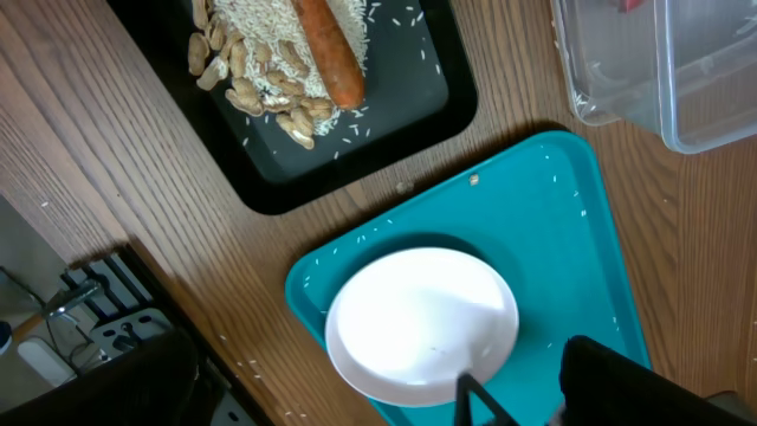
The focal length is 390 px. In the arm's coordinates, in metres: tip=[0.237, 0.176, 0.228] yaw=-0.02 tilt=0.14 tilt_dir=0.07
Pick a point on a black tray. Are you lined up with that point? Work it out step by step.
Black tray: pixel (421, 101)
Going straight down, the gripper lands at: (339, 131)
Gap right in the picture ≈ 0.066 m
Gap up in the picture ≈ 0.022 m
Picture right, in the arm's axes = (cos(yaw), sin(yaw)) = (cos(-0.02), sin(-0.02)) = (1.000, -0.020)
Picture up, in the arm's axes = (-sin(yaw), cos(yaw)) = (0.020, 1.000)
Move = gap right × picture right + gap up × picture up = 0.066 × (1.000, -0.020) + 0.022 × (0.020, 1.000) = (0.066, 0.021) m
New position = tip + move = (0.237, 0.176) + (0.066, 0.021) = (0.303, 0.197) m
Distance to move = √(0.066² + 0.021²) = 0.069 m
Lined up (within 0.02 m)? 0.069 ≥ 0.02, so no
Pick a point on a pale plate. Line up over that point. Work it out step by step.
Pale plate: pixel (421, 321)
Going straight down, the gripper lands at: (339, 131)
Gap right in the picture ≈ 0.078 m
Gap up in the picture ≈ -0.197 m
Picture right, in the arm's axes = (cos(yaw), sin(yaw)) = (cos(-0.02), sin(-0.02)) = (1.000, -0.020)
Picture up, in the arm's axes = (-sin(yaw), cos(yaw)) = (0.020, 1.000)
Move = gap right × picture right + gap up × picture up = 0.078 × (1.000, -0.020) + (-0.197) × (0.020, 1.000) = (0.074, -0.199) m
New position = tip + move = (0.237, 0.176) + (0.074, -0.199) = (0.311, -0.023) m
Distance to move = √(0.074² + (-0.199)²) = 0.212 m
Lined up already (within 0.02 m)? 0.212 ≥ 0.02, so no
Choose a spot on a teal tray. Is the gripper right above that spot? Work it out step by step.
Teal tray: pixel (526, 219)
Going straight down, the gripper lands at: (339, 131)
Gap right in the picture ≈ 0.172 m
Gap up in the picture ≈ -0.086 m
Picture right, in the arm's axes = (cos(yaw), sin(yaw)) = (cos(-0.02), sin(-0.02)) = (1.000, -0.020)
Picture up, in the arm's axes = (-sin(yaw), cos(yaw)) = (0.020, 1.000)
Move = gap right × picture right + gap up × picture up = 0.172 × (1.000, -0.020) + (-0.086) × (0.020, 1.000) = (0.170, -0.089) m
New position = tip + move = (0.237, 0.176) + (0.170, -0.089) = (0.407, 0.087) m
Distance to move = √(0.170² + (-0.089)²) = 0.192 m
Lined up (within 0.02 m)? 0.192 ≥ 0.02, so no
